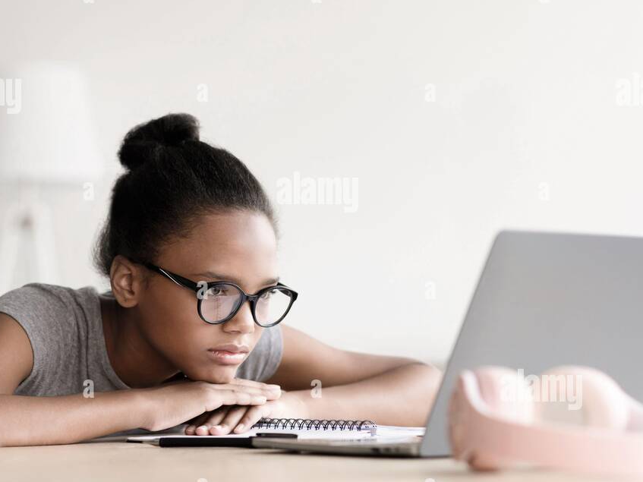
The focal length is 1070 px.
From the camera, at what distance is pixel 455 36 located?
3.22 meters

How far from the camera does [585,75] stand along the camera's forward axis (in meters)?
3.18

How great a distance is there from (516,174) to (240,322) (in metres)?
1.96

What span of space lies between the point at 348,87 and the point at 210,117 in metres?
0.43

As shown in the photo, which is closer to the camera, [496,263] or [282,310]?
[496,263]

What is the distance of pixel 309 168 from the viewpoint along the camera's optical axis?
3226 mm

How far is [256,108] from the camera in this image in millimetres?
3252

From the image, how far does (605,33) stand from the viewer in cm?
319

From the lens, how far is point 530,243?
82 cm

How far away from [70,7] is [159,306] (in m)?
2.14

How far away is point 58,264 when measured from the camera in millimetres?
3281

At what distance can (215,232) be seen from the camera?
57.5 inches

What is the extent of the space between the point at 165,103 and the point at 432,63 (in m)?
0.83

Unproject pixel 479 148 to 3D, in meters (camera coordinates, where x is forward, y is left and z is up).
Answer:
(3.18, -0.47, 0.28)

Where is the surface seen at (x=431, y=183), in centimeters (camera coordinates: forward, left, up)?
(320, -33, 17)

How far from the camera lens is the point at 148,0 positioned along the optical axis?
3.31m

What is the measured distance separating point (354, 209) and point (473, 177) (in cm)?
37

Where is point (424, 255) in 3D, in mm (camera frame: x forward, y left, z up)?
(3191, -309, -43)

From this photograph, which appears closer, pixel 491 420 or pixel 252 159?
pixel 491 420

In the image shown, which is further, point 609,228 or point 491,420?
point 609,228

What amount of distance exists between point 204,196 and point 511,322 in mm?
738
